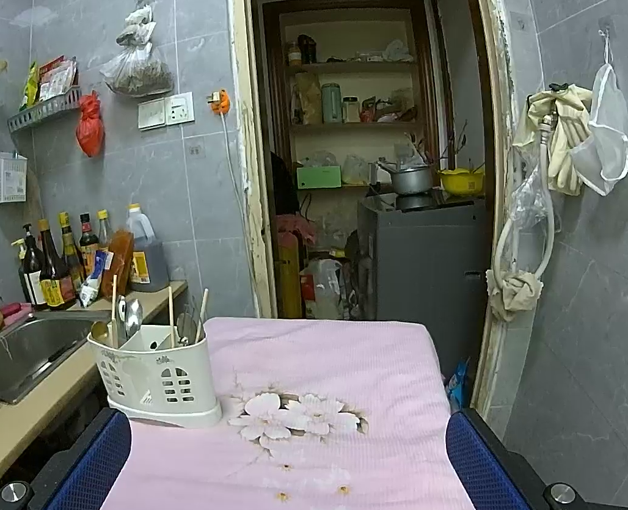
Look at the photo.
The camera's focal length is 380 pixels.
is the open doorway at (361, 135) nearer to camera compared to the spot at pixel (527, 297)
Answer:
no
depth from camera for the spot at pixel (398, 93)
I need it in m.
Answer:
It's about 2.125 metres away.
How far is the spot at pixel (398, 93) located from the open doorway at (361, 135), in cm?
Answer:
Roughly 36.7 centimetres.
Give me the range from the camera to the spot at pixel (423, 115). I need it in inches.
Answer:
Looks like 81.0 inches.
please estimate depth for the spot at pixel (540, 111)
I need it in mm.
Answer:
It's roughly 737 millimetres from the lens.
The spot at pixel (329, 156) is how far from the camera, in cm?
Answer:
Roughly 221.2 centimetres.
